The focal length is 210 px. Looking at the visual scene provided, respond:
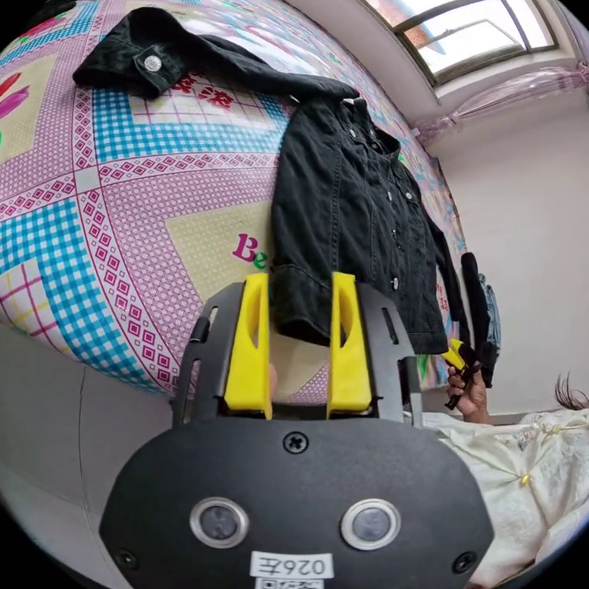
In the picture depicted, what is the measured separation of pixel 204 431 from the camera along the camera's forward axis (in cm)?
5.0

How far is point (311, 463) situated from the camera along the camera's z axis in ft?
0.14

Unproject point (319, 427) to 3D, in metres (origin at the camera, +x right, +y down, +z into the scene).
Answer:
(0.006, 0.036, 0.052)

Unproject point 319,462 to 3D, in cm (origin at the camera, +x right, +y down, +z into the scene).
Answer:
(0.6, 4.3, 4.4)

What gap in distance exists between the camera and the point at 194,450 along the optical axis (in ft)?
0.15

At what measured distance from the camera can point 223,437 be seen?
49 millimetres

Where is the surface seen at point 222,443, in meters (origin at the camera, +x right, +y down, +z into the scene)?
(-0.020, 0.040, 0.048)

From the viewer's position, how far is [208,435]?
0.162 feet

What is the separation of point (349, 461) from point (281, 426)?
0.02 metres

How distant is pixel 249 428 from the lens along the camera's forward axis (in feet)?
0.17

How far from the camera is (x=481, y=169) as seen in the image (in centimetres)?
118.0

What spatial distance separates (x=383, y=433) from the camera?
49mm

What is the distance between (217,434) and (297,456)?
0.02 m

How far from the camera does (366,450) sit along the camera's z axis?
0.150 ft
